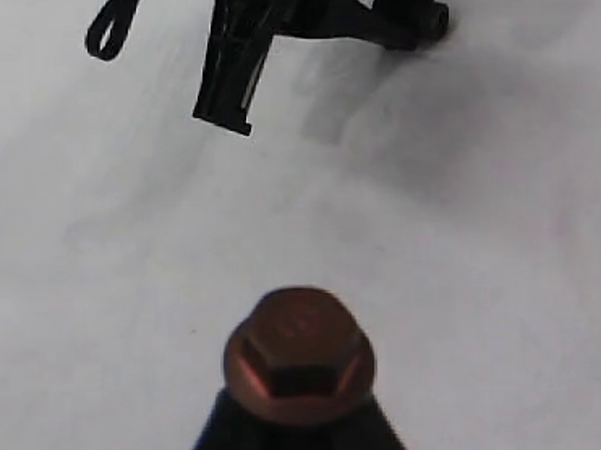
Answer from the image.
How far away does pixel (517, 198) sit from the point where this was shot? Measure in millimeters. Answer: 338
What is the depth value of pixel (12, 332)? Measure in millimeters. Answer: 420
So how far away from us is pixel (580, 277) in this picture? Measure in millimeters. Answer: 316
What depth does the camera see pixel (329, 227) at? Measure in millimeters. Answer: 368
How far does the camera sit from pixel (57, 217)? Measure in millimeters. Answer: 436
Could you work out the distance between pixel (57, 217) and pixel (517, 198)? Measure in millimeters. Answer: 247
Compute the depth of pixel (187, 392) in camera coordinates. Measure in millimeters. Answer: 367
